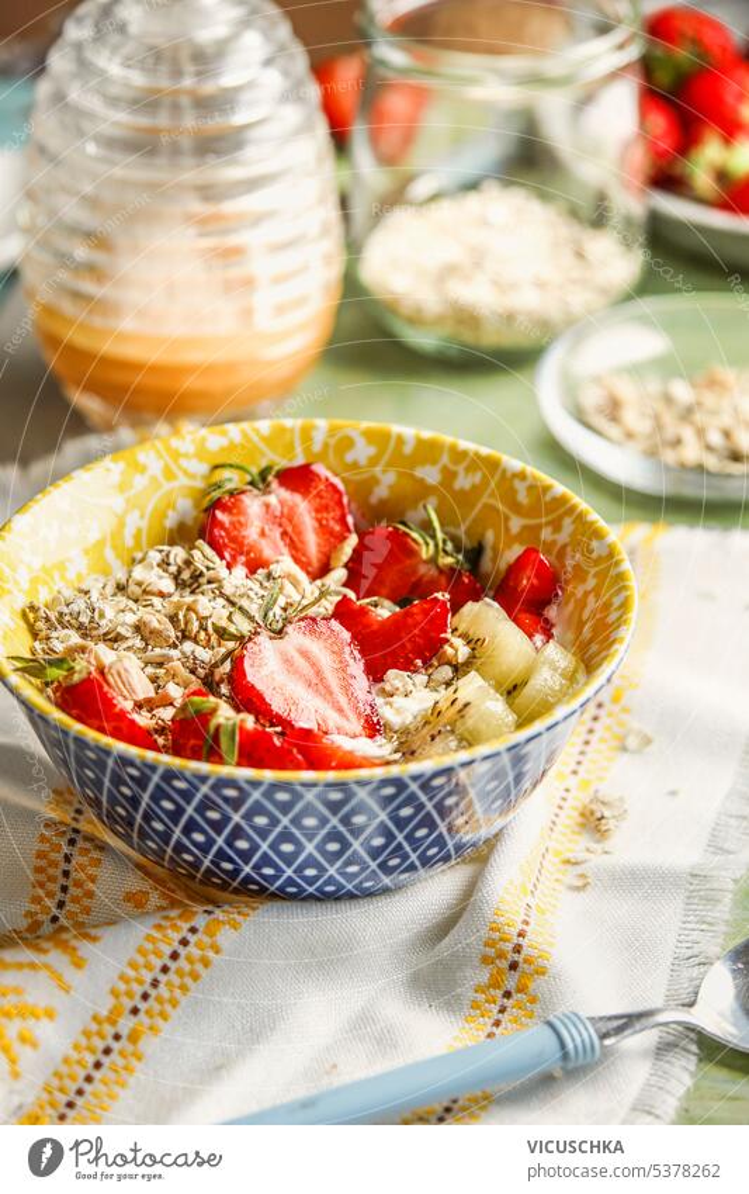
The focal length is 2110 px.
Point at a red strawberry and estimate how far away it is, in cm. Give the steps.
Location: (307, 679)
Edge pixels: (236, 654), (375, 705)
Size in pixels = √((375 − 236)² + (705 − 654)²) = 148 px
Physical size ≈ 3.5 cm
Distance from the camera = focal length × physical size / size in pixels = 2110 × 3.5 / 148 = 49.9 cm
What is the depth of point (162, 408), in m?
0.68
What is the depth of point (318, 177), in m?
0.68
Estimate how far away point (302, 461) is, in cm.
58.1
